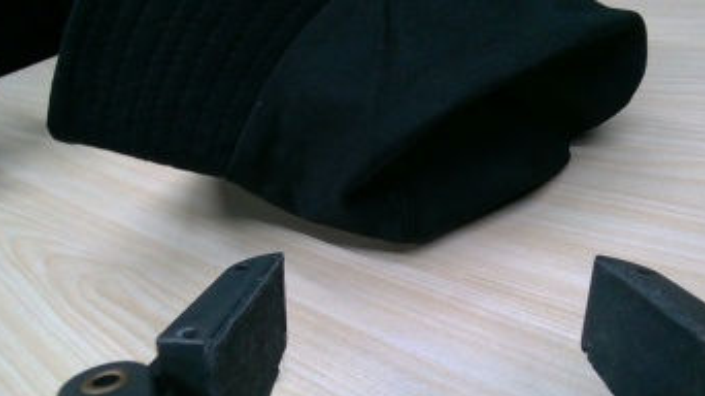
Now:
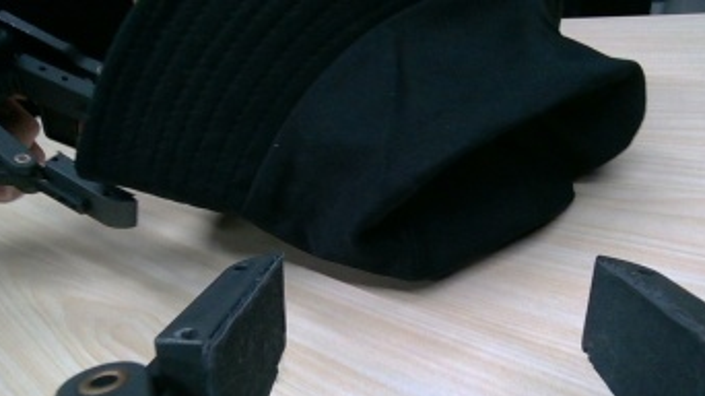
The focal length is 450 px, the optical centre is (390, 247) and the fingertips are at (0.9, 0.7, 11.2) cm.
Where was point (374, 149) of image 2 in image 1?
[361, 106]
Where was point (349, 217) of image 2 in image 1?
[336, 178]
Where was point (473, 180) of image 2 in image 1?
[468, 137]
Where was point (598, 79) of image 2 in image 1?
[597, 31]
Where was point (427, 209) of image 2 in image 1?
[421, 167]
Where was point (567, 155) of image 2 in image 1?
[563, 114]
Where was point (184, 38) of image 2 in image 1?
out of view
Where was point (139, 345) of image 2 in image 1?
[124, 299]
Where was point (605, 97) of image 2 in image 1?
[603, 52]
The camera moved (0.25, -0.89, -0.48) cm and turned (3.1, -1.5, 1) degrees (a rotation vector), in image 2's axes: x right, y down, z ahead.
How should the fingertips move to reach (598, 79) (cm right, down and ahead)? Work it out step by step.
Same point in image 1: (597, 31)
Lens distortion: small
Corrected for the turn = (597, 31) rotated by (-3.1, 1.5, -1) degrees = (603, 54)
Disparity in y = 54 - 79 = -25 px
Pixels from centre = 54 - 247 = -193 px
Depth = (focal length * move down - pixels from centre * move ahead) / disparity = (450 * (-0.89) - (-193) * (-0.48)) / (-25) = (-400.5 - 92.64) / (-25) = -493.14 / (-25) = 19.7 cm
Right of the camera = (x - centre x) * depth / focal length = (598 - 390) * 19.7 / 450 = 9.1 cm
Down from the camera = (y - centre y) * depth / focal length = (79 - 247) * 19.7 / 450 = -7.4 cm
From the fingertips = (right, down, depth) - fingertips = (9.1, -7.4, 19.7) - (0.9, 0.7, 11.2) = (8.2, -8.1, 8.5) cm
Is that point where the fingertips would close? no
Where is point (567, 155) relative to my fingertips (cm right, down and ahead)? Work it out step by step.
Same point in image 1: (563, 114)
Lens distortion: small
Corrected for the turn = (563, 114) rotated by (-3.1, 1.5, -1) degrees = (572, 136)
Disparity in y = 136 - 155 = -19 px
Pixels from centre = 136 - 247 = -111 px
Depth = (focal length * move down - pixels from centre * move ahead) / disparity = (450 * (-0.89) - (-111) * (-0.48)) / (-19) = (-400.5 - 53.28) / (-19) = -453.78 / (-19) = 23.9 cm
Right of the camera = (x - centre x) * depth / focal length = (567 - 390) * 23.9 / 450 = 9.4 cm
Down from the camera = (y - centre y) * depth / focal length = (155 - 247) * 23.9 / 450 = -4.9 cm
From the fingertips = (right, down, depth) - fingertips = (9.4, -4.9, 23.9) - (0.9, 0.7, 11.2) = (8.5, -5.6, 12.7) cm
Is that point where the fingertips would close? no
